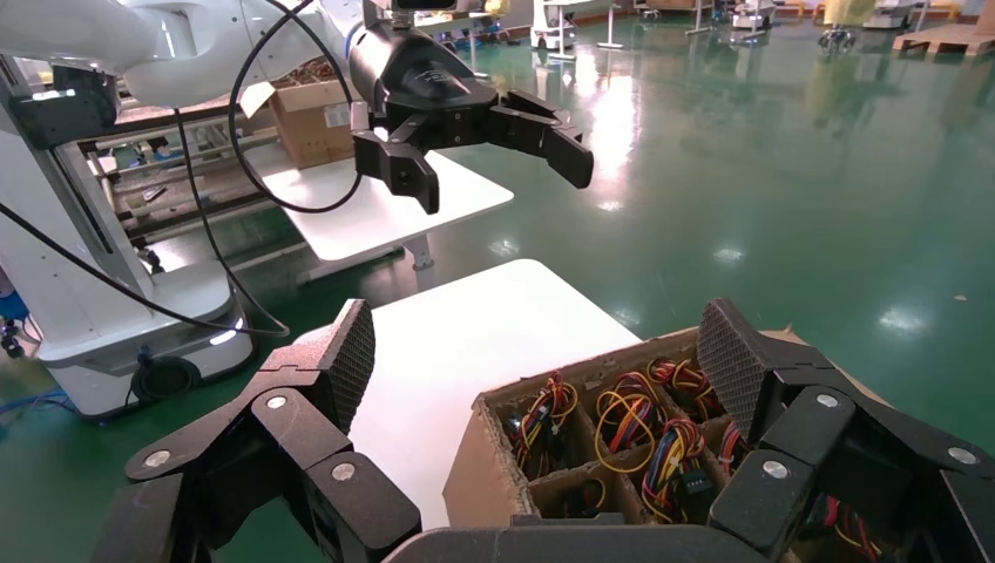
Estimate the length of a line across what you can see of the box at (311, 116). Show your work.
Actual span ≈ 26.6 cm
Edge pixels: (304, 85), (322, 163)
Apparent span = sqrt((322 - 304)^2 + (163 - 85)^2) = 80 px
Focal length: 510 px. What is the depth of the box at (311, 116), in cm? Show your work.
Distance from the camera = focal length * actual span / apparent span = 510 * 26.6 / 80 = 169.6 cm
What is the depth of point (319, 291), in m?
2.25
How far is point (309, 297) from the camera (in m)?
2.22
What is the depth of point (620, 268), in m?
2.23
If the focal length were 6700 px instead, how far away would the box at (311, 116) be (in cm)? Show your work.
Distance from the camera = focal length * actual span / apparent span = 6700 * 26.6 / 80 = 2227.8 cm
